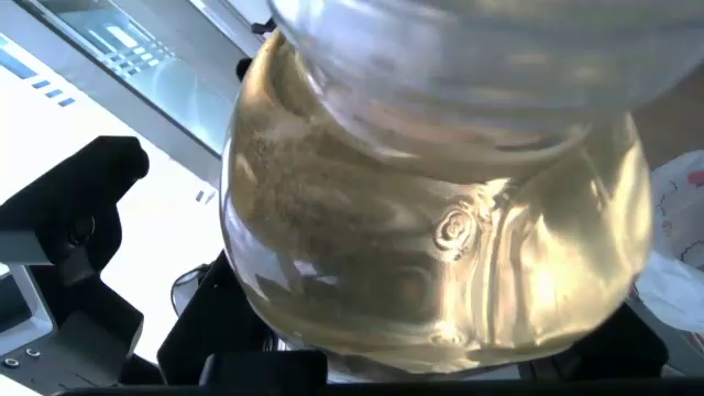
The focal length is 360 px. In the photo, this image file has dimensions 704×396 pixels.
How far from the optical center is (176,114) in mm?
1117

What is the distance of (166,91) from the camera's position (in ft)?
3.690

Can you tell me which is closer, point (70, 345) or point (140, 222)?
point (70, 345)

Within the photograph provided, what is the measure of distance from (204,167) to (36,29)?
22.06 inches

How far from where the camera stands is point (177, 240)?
0.999 meters

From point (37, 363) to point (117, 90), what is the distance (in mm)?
1056

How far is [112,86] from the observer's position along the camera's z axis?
1032mm

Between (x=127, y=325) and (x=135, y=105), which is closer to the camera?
(x=127, y=325)

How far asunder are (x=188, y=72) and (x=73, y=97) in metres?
0.352

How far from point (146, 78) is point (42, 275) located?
3.644 ft

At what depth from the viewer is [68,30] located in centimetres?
100.6

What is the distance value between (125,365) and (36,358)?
0.046 metres

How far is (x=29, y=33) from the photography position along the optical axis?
0.951 metres

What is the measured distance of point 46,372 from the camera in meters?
0.209

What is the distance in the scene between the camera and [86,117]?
37.97 inches

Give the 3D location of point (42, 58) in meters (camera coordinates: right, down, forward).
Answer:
(-0.831, -0.371, 0.948)

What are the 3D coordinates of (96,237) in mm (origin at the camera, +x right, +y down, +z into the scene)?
(-138, 22, 191)

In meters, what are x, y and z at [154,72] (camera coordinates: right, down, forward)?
(-0.626, -0.397, 1.125)

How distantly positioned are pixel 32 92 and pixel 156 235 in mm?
473

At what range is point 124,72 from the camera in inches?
42.02

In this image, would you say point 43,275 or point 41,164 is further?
point 41,164
